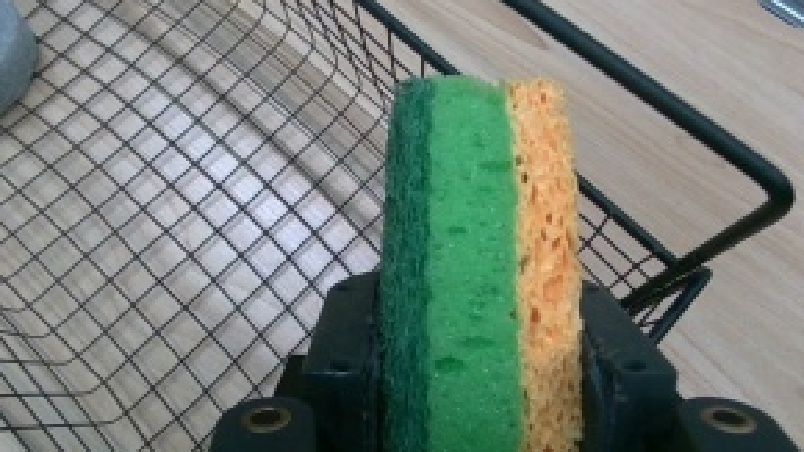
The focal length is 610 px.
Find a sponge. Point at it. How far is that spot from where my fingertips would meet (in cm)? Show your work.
Where the fingertips would meet: at (459, 317), depth ≈ 11.2 cm
Sponge: at (481, 270), depth ≈ 7.7 cm
Ahead = object depth - fingertip depth = 7.7 - 11.2 = -3.5 cm
Right of the fingertips ≈ 0.0 cm
Down from the fingertips ≈ -0.8 cm
Straight-line distance = √(ahead² + right² + down²) = √((-3.5)² + 0.0² + (-0.8)²) = 3.6 cm
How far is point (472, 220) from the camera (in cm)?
7.9
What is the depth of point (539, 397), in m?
0.076
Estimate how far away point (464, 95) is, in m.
0.086
